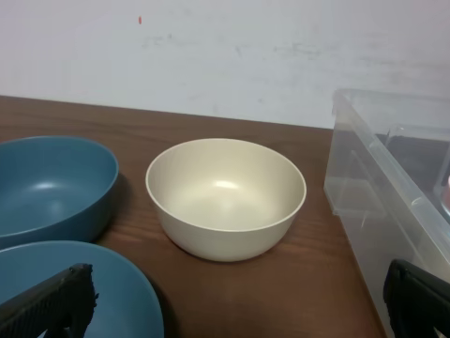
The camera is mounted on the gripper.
Input: How long is a straight line from the fingertips to the cream bowl @ (226, 187) in inches? Just the number.
Output: 12.0
Input: The blue dish @ (22, 192) - right of the hand or not?
Output: Nope.
Input: Give the depth of the blue dish @ (22, 192) relative to the camera. I need it in inches. Just the number.
Output: 14.1
